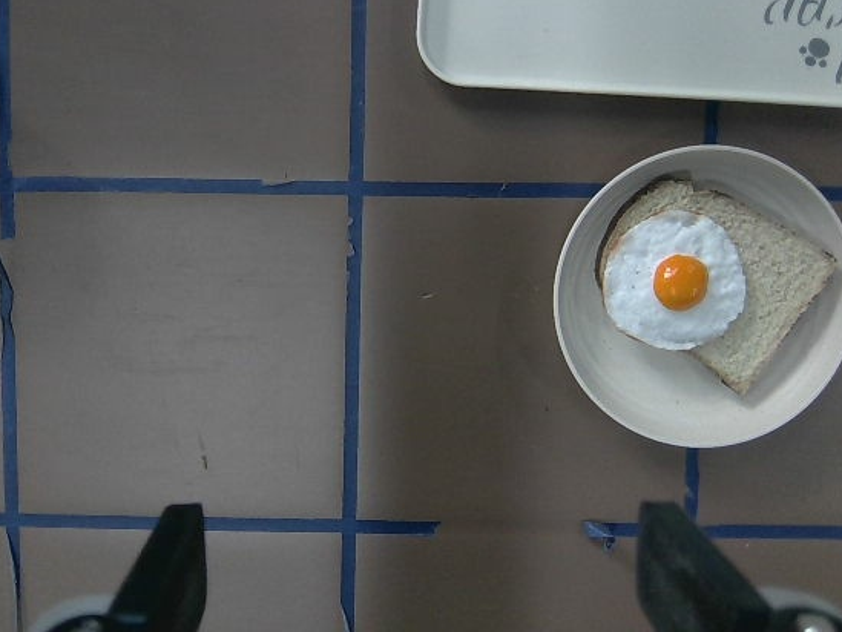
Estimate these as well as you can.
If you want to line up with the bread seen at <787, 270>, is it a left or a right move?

Right

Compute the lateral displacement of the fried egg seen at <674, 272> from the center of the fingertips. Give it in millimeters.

Right by 186 millimeters

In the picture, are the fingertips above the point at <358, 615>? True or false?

True

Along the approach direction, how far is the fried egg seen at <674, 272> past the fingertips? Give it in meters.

Around 0.299 meters

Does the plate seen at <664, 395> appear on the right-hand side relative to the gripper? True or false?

True

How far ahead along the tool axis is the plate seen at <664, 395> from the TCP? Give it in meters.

Around 0.325 meters

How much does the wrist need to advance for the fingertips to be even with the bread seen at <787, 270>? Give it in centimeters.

Around 31.1 centimeters

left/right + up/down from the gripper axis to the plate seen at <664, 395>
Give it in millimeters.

Right by 195 millimeters and down by 68 millimeters

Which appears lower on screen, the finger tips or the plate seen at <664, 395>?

The finger tips

